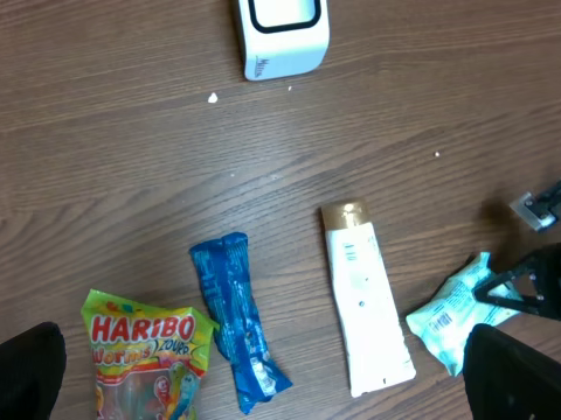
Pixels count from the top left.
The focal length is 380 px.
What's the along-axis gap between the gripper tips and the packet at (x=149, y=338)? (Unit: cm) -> It's 20.1 centimetres.
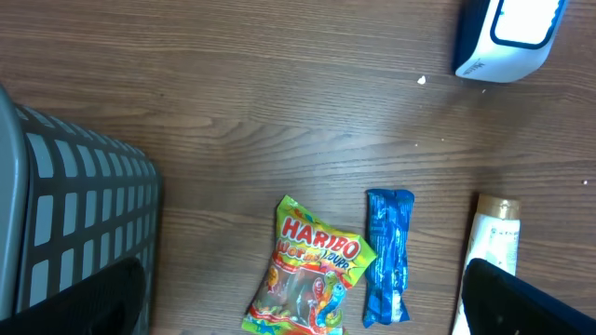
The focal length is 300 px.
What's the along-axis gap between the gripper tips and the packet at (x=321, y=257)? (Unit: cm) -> It's 21.8 centimetres.
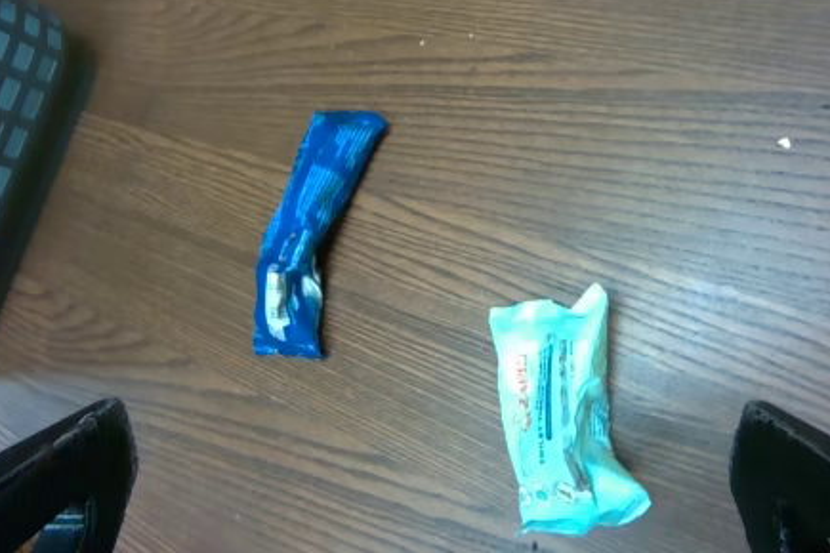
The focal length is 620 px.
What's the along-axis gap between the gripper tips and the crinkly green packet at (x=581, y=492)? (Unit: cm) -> It's 14.7 centimetres.
